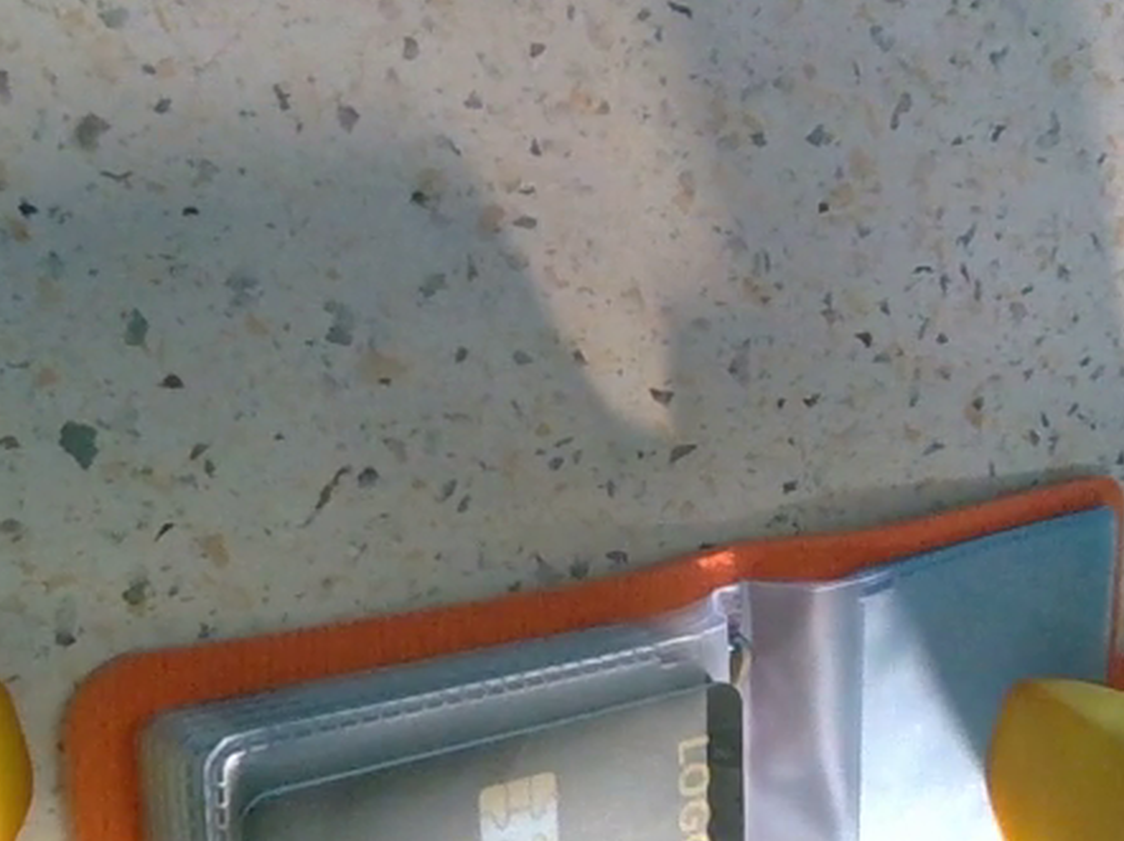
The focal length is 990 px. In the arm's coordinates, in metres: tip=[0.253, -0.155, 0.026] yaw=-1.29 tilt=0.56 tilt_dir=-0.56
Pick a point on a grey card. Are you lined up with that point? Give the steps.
Grey card: pixel (484, 839)
Spot straight below the gripper: (468, 700)
Offset right in the picture ~ 0.001 m
Offset up in the picture ~ -0.014 m
Picture right, in the arm's axes = (cos(yaw), sin(yaw)) = (cos(-1.29), sin(-1.29)) = (0.277, -0.961)
Picture up, in the arm's axes = (-sin(yaw), cos(yaw)) = (0.961, 0.277)
Move = offset right * picture right + offset up * picture up = 0.001 * (0.277, -0.961) + (-0.014) * (0.961, 0.277) = (-0.013, -0.005) m
New position = tip + move = (0.253, -0.155) + (-0.013, -0.005) = (0.240, -0.160) m
Length of the move = sqrt((-0.013)**2 + (-0.005)**2) = 0.014 m
Lined up (within 0.02 m)? 0.014 < 0.02, so yes
